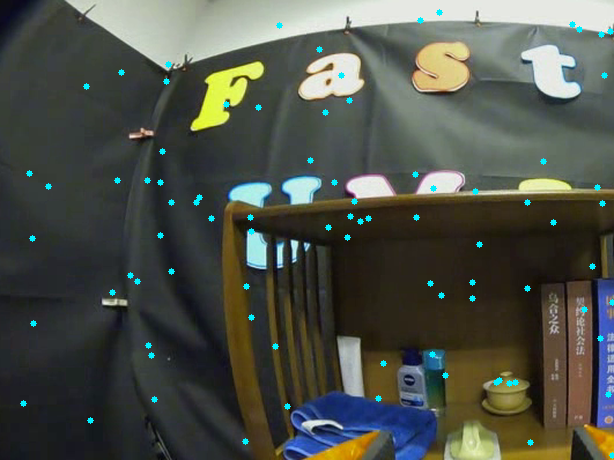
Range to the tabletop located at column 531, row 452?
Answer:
0.352 m
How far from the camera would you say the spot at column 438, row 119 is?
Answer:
1.086 m
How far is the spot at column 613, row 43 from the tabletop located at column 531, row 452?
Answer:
1.639 m
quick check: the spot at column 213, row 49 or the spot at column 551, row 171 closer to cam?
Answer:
the spot at column 551, row 171
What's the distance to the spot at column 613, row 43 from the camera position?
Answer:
0.980 m
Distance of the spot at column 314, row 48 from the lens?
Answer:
1.380 m
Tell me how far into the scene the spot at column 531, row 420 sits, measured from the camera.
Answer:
0.453 m
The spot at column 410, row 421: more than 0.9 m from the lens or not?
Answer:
no
